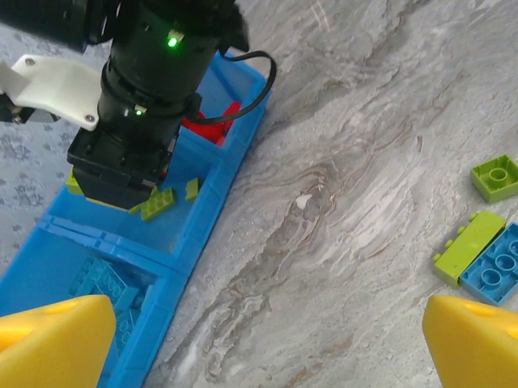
Imagine arms parked at each side of the frame. Which arm, right or left, would need to stretch less to reach the long lime green brick located at (468,247)? Answer: right
Would pushing the small square lime green brick located at (494,176) toward the gripper mean moving it rightward in the camera's view? Answer: no
Suppose the planner mirrors the frame horizontally. Which side, right or left, holds the long lime green brick located at (468,247)? Answer: left
